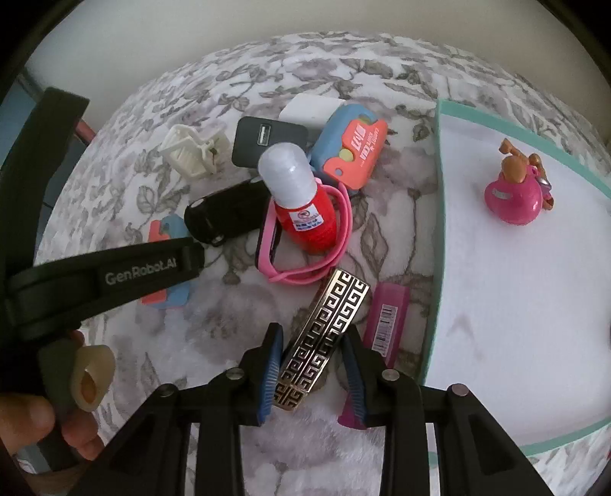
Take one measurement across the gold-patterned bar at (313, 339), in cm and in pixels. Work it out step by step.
Actual size ≈ 2.0 cm
Opposite edges: (299, 332), (334, 350)
Apparent size = sqrt((334 - 299)^2 + (350 - 332)^2) = 39 px
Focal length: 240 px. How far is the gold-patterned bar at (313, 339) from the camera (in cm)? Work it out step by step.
Distance from the camera = focal length * actual size / apparent size = 240 * 2.0 / 39 = 12.3 cm
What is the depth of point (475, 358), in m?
0.104
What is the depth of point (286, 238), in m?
0.152
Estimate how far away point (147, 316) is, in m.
0.159
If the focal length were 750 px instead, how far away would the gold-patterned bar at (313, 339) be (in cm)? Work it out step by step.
Distance from the camera = focal length * actual size / apparent size = 750 * 2.0 / 39 = 38.5 cm
